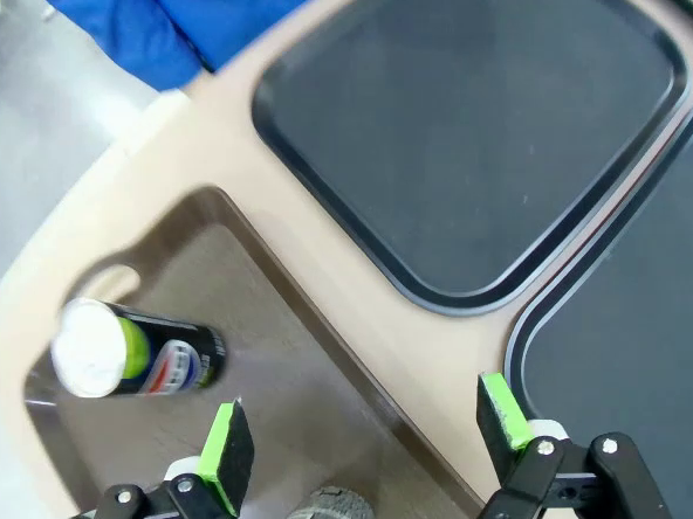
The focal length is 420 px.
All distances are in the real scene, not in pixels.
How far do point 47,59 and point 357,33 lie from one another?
6.421 feet

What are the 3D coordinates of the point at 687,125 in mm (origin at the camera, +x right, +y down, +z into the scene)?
(293, -120, 267)

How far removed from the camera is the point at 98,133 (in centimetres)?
129.0

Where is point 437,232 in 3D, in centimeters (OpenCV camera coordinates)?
(6.2, -1.9, 28.6)

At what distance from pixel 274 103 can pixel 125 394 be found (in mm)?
246

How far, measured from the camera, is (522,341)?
26.1 cm

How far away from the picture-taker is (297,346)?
0.285 m

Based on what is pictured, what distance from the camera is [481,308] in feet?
0.885

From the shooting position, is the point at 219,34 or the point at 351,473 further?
the point at 219,34

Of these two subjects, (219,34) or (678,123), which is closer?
(678,123)

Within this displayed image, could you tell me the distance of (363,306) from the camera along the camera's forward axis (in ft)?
0.940

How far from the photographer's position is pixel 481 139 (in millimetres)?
293

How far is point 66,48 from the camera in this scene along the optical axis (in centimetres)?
145.0

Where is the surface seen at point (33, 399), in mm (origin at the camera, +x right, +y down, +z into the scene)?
(-293, 127, 303)

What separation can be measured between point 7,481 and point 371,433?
0.420 metres

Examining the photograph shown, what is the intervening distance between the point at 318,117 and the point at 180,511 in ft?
0.962

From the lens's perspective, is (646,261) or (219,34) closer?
(646,261)

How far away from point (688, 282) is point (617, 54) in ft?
0.666

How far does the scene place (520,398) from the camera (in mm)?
254

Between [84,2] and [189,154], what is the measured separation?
193 mm

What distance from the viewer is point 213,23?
0.363 m
